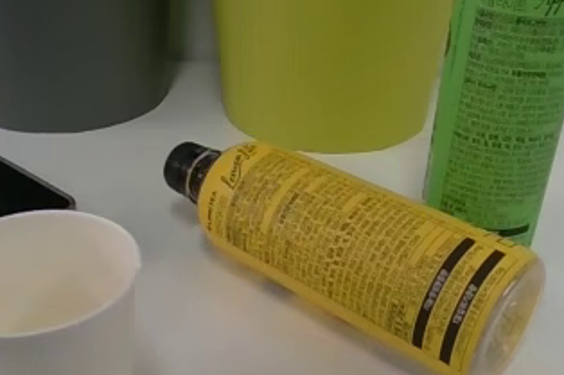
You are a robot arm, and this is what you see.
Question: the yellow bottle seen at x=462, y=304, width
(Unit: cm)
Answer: Somewhere near 5.8 centimeters.

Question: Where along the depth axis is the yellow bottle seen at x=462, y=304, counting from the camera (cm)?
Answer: 27.4 centimeters.

